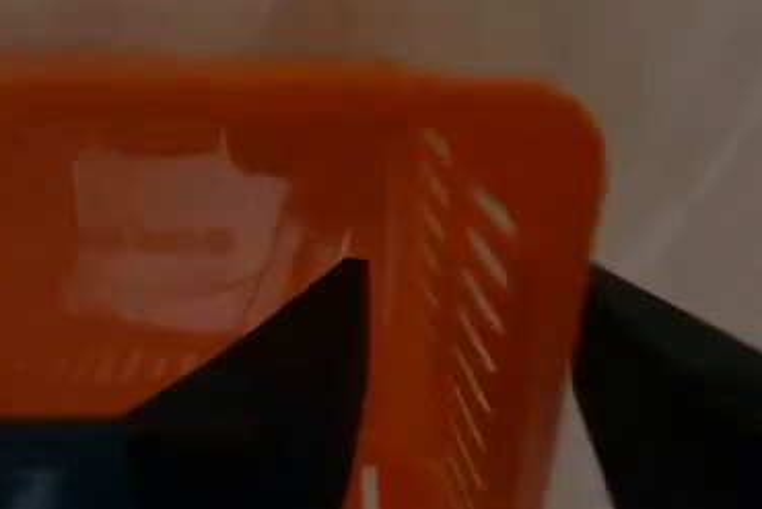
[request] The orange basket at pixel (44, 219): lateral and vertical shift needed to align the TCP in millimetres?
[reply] 79 mm left, then 5 mm up.
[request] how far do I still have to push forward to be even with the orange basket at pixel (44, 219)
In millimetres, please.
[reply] 17 mm.
